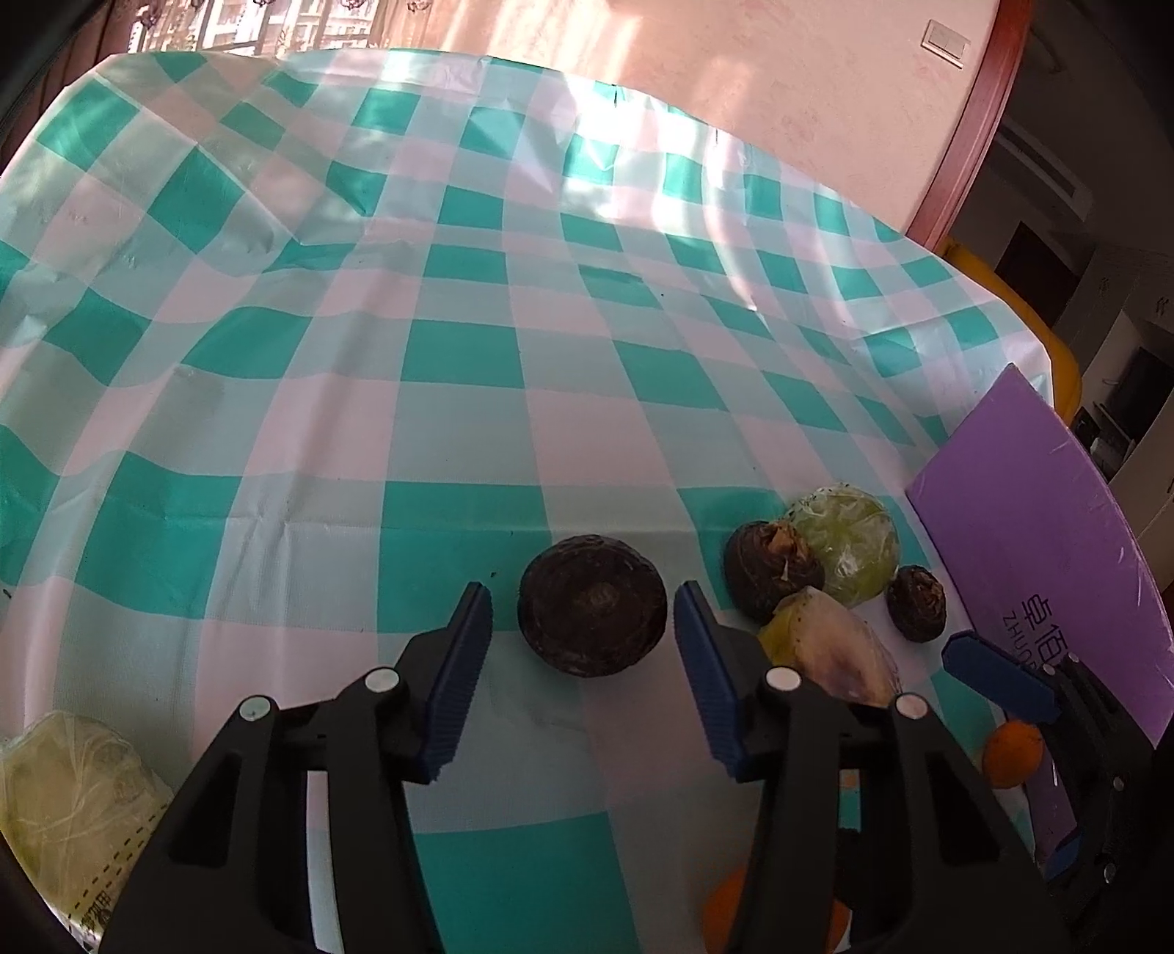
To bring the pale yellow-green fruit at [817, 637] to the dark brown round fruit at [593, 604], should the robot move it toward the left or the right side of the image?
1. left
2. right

1

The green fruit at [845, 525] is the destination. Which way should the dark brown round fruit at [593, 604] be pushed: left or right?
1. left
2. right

2

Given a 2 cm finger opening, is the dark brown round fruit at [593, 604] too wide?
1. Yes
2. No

1

